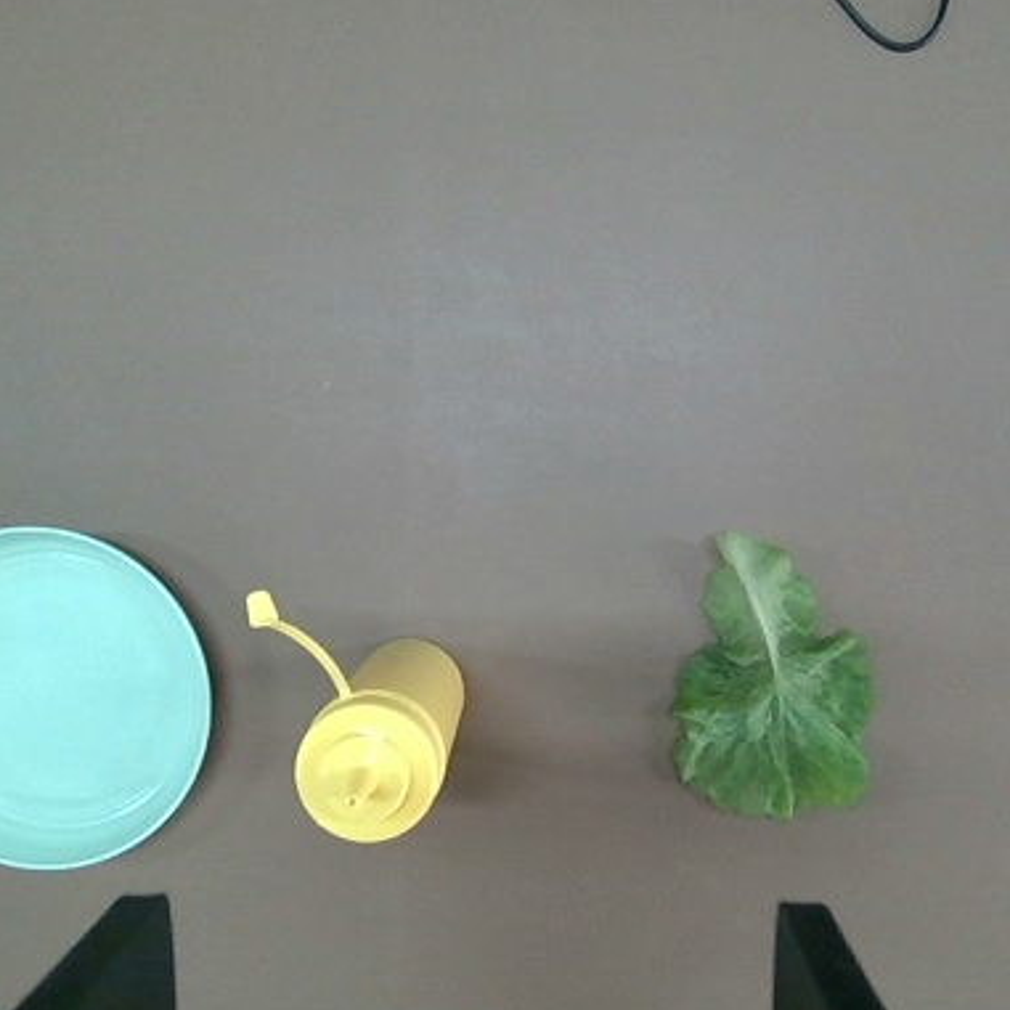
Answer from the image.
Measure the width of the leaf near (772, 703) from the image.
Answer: 109 millimetres
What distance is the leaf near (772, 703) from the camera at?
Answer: 582 millimetres
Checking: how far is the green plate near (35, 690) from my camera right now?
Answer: 596 millimetres
